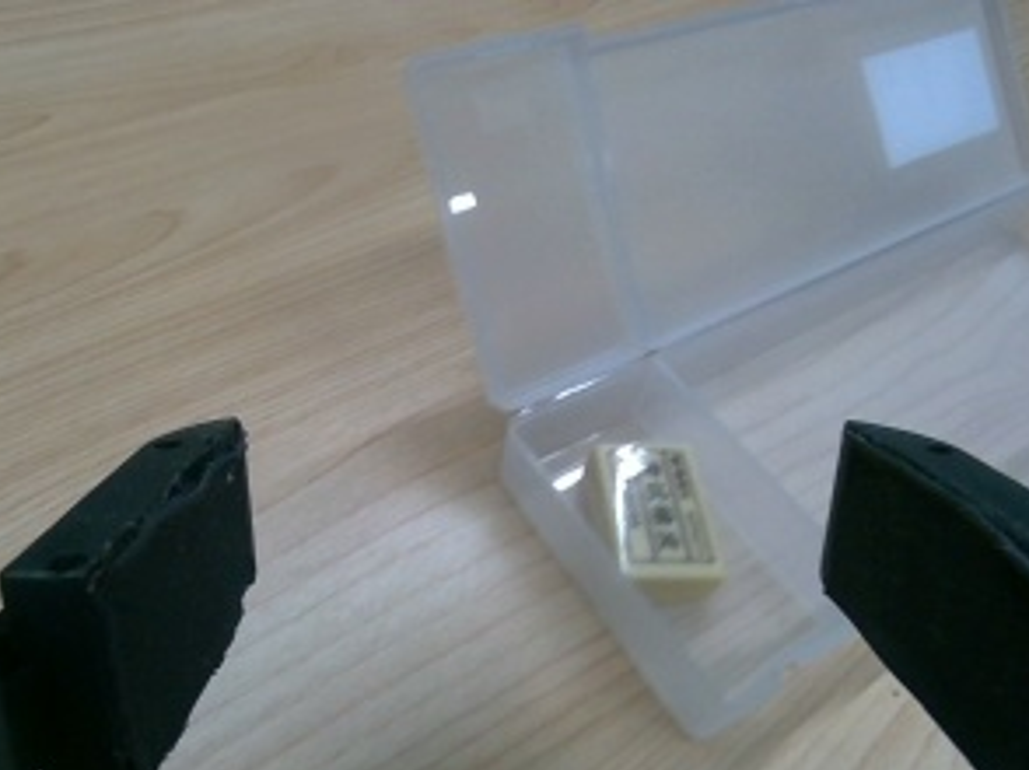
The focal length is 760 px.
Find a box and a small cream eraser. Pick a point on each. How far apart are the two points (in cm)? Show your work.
Box: at (775, 253), depth ≈ 19.5 cm
Small cream eraser: at (645, 498), depth ≈ 16.1 cm
Difference in the image plane ≈ 7.3 cm
Depth difference = 19.5 - 16.1 = 3.4 cm
Distance = √(difference in the image plane² + depth difference²) = √(7.3² + 3.4²) = 8.1 cm
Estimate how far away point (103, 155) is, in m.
0.23
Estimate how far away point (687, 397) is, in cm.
17.2
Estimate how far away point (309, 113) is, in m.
0.25
